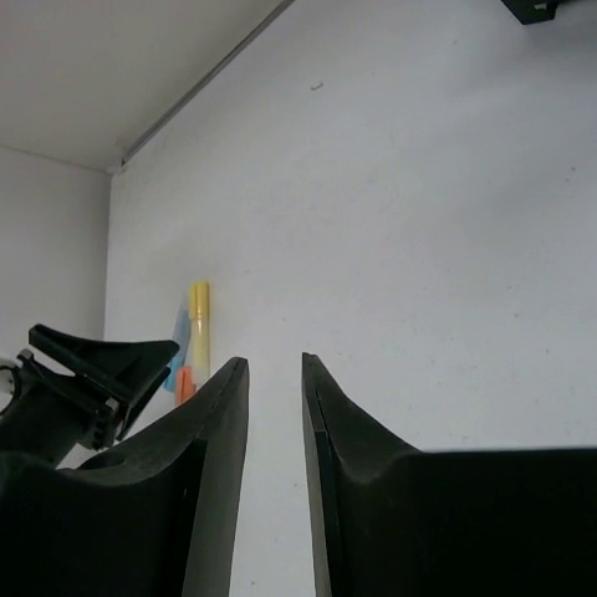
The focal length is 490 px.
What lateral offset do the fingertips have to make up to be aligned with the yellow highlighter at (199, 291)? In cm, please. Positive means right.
-9.8
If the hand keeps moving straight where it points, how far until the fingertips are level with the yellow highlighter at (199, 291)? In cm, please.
28.8
